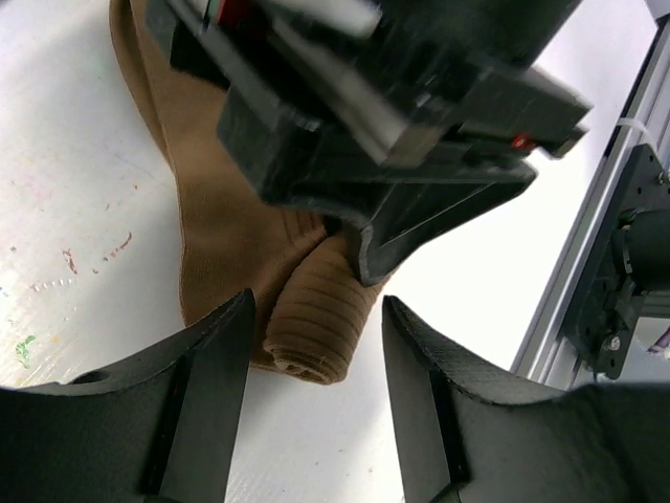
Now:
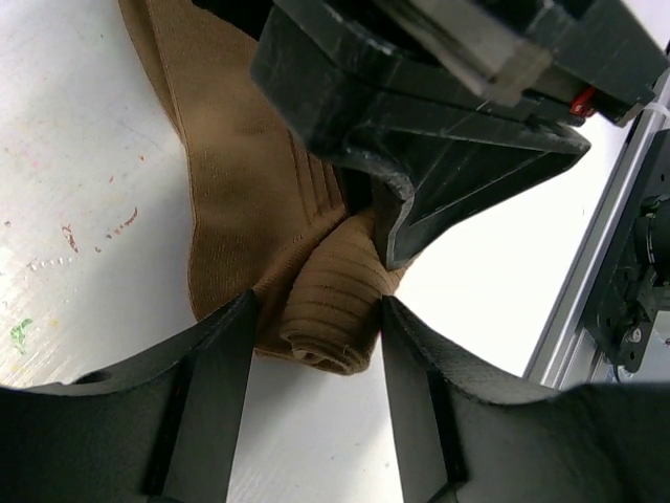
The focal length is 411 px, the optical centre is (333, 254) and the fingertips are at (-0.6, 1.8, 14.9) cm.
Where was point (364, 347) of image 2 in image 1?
[341, 358]
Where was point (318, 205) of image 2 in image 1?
[300, 226]
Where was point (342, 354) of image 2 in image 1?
[320, 365]
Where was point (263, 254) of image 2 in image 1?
[248, 272]
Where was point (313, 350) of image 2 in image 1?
[294, 362]
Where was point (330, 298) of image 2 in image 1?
[309, 314]
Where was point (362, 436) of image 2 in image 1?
[345, 442]
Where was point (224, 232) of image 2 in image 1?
[211, 253]
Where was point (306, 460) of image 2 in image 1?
[291, 465]
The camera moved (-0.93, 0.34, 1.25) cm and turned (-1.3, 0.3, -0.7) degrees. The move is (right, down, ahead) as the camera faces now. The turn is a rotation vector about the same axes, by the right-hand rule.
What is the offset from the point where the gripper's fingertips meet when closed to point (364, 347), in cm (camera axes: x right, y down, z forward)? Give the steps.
In image 1: (341, 358)
Lens distortion: small
Without the rotation = (341, 358) rotated by (1.3, -0.3, 0.7) degrees = (338, 348)
Disparity in x = 338 − 364 = -26 px
Pixels from centre = 338 − 333 = 5 px
Depth = (focal length × move right − pixels from centre × move ahead) ÷ disparity = (411 × (-0.93) − 5 × 1.25) ÷ (-26) = (-382.23 − 6.25) ÷ (-26) = -388.48 ÷ (-26) = 14.9 cm
Right of the camera = (x − centre x) × depth ÷ focal length = (364 − 333) × 14.9 ÷ 411 = 1.1 cm
Down from the camera = (y − centre y) × depth ÷ focal length = (347 − 254) × 14.9 ÷ 411 = 3.4 cm
Offset = (right, down, depth) − fingertips = (1.1, 3.4, 14.9) − (-0.6, 1.8, 14.9) = (1.7, 1.6, 0.0) cm
Is that point where the fingertips would close? maybe
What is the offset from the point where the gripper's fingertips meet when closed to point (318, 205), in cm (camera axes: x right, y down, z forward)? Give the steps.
In image 1: (300, 226)
Lens distortion: small
Without the rotation = (300, 226) rotated by (1.3, -0.3, 0.7) degrees = (298, 216)
Disparity in x = 298 − 318 = -20 px
Pixels from centre = 298 − 333 = -35 px
Depth = (focal length × move right − pixels from centre × move ahead) ÷ disparity = (411 × (-0.93) − (-35) × 1.25) ÷ (-20) = (-382.23 − (-43.75)) ÷ (-20) = -338.48 ÷ (-20) = 16.9 cm
Right of the camera = (x − centre x) × depth ÷ focal length = (318 − 333) × 16.9 ÷ 411 = -0.6 cm
Down from the camera = (y − centre y) × depth ÷ focal length = (205 − 254) × 16.9 ÷ 411 = -2.0 cm
Offset = (right, down, depth) − fingertips = (-0.6, -2.0, 16.9) − (-0.6, 1.8, 14.9) = (0.0, -3.8, 2.0) cm
Is that point where the fingertips would close? no
